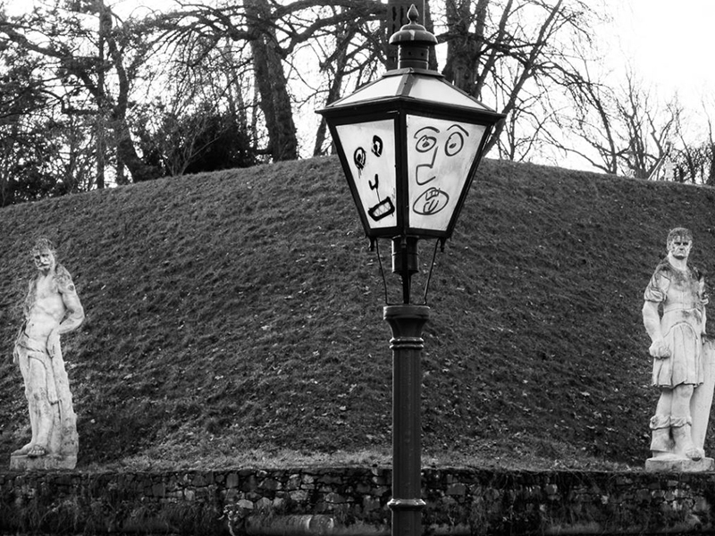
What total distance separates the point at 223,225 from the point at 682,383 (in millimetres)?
10835

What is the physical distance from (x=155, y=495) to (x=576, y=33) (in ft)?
54.3

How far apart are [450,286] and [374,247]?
14.3 metres

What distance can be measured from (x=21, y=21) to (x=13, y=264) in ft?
36.8

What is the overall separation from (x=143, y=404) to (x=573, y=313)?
7367 millimetres

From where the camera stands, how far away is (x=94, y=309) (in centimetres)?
2158

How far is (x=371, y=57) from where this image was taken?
1056 inches

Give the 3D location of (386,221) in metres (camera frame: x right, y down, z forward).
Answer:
(0.13, -0.21, 5.37)

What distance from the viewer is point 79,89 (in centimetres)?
3430

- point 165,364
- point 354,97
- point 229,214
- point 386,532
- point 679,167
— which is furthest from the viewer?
point 679,167

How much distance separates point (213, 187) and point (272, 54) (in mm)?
4741

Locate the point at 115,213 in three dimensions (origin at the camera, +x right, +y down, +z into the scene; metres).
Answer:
(-5.01, -1.14, 25.30)

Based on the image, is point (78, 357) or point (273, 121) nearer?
point (78, 357)

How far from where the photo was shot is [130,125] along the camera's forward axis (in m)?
31.6

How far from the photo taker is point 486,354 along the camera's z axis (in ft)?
60.8

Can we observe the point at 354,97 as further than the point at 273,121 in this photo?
No

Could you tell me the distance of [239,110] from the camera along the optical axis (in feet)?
102

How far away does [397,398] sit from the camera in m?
5.23

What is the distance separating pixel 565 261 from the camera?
22.2 meters

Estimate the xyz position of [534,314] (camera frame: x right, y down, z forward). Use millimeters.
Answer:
(2916, 775, 20112)

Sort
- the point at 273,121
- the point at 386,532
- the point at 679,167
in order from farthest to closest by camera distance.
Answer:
the point at 679,167 → the point at 273,121 → the point at 386,532

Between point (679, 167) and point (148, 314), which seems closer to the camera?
point (148, 314)

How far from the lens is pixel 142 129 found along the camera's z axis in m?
32.2
